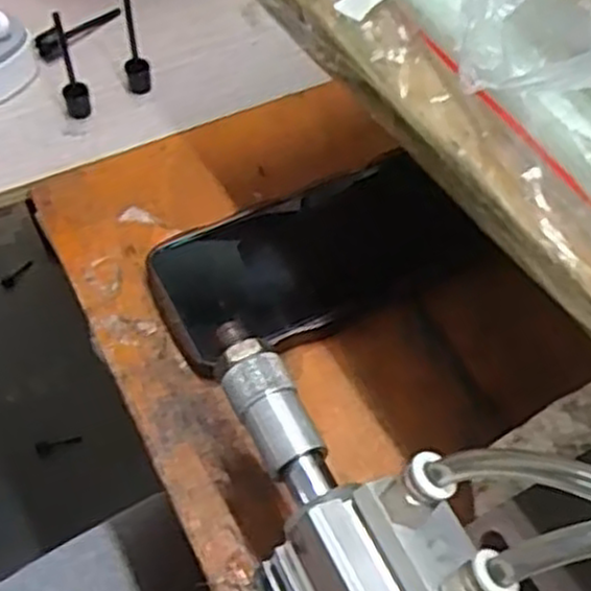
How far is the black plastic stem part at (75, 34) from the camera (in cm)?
48.8
